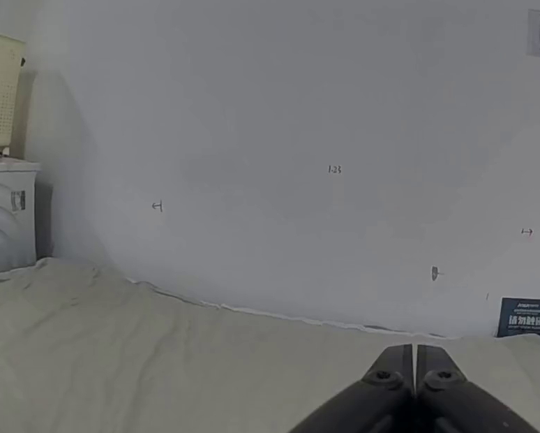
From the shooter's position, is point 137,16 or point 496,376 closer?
point 496,376

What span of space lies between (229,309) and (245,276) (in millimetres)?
131

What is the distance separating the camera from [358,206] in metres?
1.188

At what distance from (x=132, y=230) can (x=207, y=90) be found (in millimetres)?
589

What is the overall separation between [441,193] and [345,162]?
1.010 feet

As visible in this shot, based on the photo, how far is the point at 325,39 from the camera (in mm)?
1179

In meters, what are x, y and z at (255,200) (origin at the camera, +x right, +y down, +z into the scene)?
(-0.048, -0.050, 1.311)

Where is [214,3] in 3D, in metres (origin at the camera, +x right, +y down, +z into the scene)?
(-0.248, -0.739, 1.315)

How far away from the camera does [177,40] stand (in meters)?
1.380

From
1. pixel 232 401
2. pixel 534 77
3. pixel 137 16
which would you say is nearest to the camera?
pixel 232 401

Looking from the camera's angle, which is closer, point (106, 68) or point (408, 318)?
point (408, 318)

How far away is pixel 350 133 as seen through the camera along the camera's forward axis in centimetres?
117.7

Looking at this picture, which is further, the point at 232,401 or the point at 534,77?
the point at 534,77

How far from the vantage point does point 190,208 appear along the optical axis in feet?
4.616

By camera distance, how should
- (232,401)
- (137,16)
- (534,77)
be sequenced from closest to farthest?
1. (232,401)
2. (534,77)
3. (137,16)

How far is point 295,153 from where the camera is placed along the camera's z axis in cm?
124.7

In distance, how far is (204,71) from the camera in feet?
4.416

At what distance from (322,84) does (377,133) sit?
23.6 cm

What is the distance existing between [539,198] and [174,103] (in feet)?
4.171

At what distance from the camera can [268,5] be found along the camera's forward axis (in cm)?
124.1

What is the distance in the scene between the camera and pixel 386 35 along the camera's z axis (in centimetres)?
110.5

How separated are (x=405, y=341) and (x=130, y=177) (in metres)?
1.126

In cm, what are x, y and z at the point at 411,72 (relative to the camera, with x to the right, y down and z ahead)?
(41.1, -43.7, 108.9)
